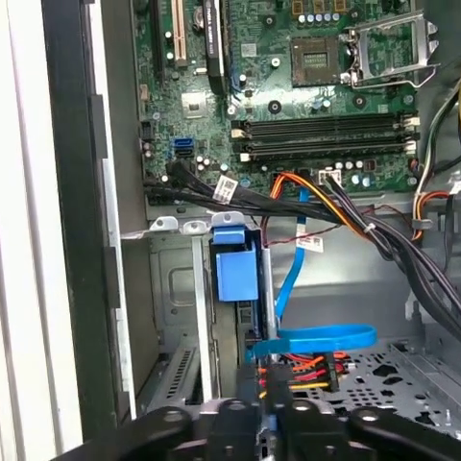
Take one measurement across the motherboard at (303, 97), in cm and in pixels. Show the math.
Physical span ≈ 24.4 cm
Opposite edges: (138, 97), (415, 97)
Apparent span = 415 - 138 = 277 px
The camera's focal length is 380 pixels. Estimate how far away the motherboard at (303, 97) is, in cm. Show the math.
Distance = focal length × physical span / apparent span = 380 × 24.4 / 277 = 33.5 cm
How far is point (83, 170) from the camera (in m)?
0.186
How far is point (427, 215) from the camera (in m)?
0.318
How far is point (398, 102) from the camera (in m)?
0.337
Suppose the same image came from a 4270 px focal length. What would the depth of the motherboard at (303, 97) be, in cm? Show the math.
Distance = focal length × physical span / apparent span = 4270 × 24.4 / 277 = 376.1 cm
